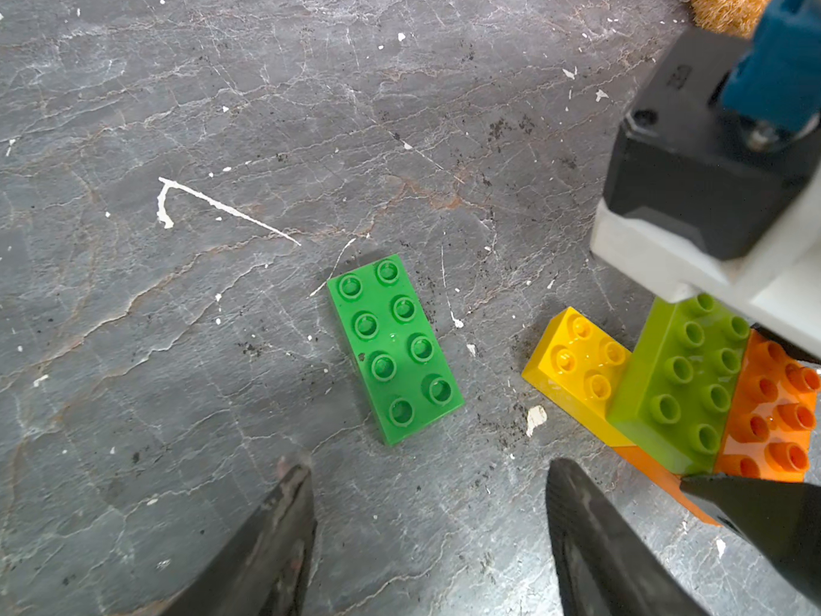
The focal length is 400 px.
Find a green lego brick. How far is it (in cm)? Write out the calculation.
Location: (413, 390)
Endpoints: (358, 268), (427, 425)
Span in the image = √((427 − 358)² + (425 − 268)²) = 171 px
Actual span ≈ 6.3 cm
Depth = focal length × actual span ÷ span in the image = 400 × 6.3 ÷ 171 = 14.7 cm
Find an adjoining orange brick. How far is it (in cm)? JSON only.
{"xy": [765, 450], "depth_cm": 15.1}
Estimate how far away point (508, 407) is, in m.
0.17
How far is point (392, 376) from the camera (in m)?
0.15
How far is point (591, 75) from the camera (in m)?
0.27
